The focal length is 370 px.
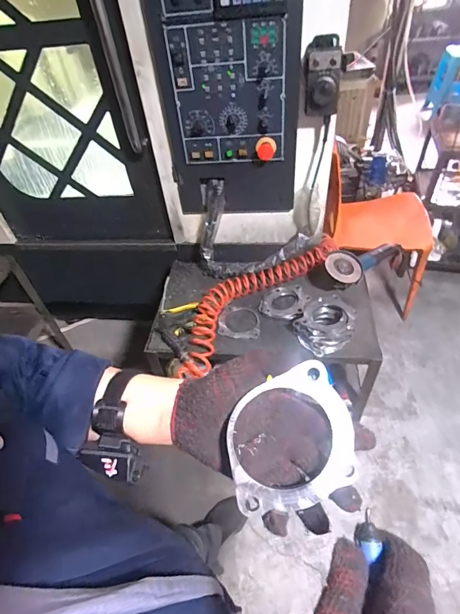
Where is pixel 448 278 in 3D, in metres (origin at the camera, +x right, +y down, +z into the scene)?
(1.209, -0.155, 2.062)

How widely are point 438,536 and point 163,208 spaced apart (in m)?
1.394

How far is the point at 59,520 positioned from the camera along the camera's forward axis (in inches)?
10.51

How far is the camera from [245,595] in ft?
3.807

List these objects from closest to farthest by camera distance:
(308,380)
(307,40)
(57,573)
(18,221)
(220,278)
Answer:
(57,573)
(308,380)
(307,40)
(220,278)
(18,221)

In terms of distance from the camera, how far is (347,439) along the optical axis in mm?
326

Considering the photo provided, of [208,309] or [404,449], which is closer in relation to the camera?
[208,309]

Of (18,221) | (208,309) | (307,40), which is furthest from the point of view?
(18,221)

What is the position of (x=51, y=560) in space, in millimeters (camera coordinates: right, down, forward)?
(-113, 161, 231)

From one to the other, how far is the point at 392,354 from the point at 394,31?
64.42 inches

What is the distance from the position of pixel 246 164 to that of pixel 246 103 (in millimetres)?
148

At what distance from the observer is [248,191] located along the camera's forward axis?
1061mm

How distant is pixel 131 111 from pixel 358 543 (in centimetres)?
105.0

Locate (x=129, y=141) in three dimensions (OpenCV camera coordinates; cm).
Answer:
(-27.7, -45.2, 103.3)

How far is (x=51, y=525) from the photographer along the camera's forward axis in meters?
0.255

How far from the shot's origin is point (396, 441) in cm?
148.0

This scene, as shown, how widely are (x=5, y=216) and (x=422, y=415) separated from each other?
5.759 ft

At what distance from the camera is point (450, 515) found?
48.48 inches

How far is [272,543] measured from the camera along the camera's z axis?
49.07 inches

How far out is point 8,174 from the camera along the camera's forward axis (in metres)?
1.154

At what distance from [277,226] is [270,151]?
0.246 m

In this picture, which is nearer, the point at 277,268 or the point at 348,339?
the point at 348,339

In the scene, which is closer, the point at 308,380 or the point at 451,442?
the point at 308,380
